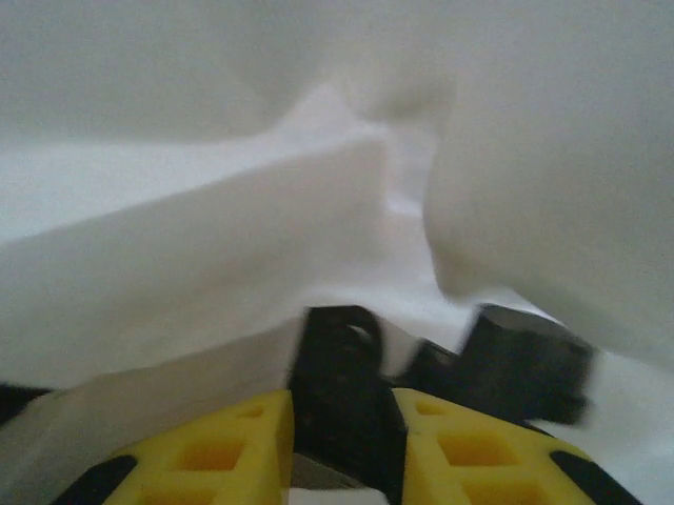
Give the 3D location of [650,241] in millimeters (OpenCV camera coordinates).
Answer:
(93, -4, 120)

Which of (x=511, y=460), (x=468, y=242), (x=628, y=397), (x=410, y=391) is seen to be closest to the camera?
(x=511, y=460)

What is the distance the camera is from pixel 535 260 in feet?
0.449

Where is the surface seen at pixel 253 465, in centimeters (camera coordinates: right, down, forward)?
(-1.2, 3.2, 6.1)

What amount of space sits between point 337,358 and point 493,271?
75 millimetres

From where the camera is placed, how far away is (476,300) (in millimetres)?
146

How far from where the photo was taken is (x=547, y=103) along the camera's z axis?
136 mm

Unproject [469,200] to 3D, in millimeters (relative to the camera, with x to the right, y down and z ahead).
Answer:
(49, -19, 147)

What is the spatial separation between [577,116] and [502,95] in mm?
25

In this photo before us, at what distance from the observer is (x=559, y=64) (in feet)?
0.441

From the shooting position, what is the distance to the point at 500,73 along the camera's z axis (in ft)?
0.471

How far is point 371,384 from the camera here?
0.094m

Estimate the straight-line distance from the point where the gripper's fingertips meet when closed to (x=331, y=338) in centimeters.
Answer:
1.6

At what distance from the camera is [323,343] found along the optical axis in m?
0.098

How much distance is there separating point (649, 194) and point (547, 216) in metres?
0.027

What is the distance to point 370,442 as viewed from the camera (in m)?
0.088

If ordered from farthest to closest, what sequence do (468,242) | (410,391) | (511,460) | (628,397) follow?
(468,242) → (628,397) → (410,391) → (511,460)

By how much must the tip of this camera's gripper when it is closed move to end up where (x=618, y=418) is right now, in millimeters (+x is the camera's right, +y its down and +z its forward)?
(83, 14, 28)

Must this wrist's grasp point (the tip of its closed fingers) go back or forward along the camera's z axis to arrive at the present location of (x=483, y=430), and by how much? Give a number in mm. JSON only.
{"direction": "back", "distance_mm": 22}

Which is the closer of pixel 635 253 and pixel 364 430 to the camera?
pixel 364 430

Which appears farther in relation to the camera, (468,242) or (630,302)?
(468,242)

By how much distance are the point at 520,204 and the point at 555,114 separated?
0.031 metres

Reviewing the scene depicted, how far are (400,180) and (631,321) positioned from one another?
3.47 inches

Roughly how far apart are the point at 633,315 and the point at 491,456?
3.25 inches

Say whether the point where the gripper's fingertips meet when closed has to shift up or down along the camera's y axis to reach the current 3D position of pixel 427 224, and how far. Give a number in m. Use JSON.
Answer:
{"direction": "up", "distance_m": 0.046}

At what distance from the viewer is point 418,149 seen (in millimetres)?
159

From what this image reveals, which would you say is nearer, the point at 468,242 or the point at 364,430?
the point at 364,430
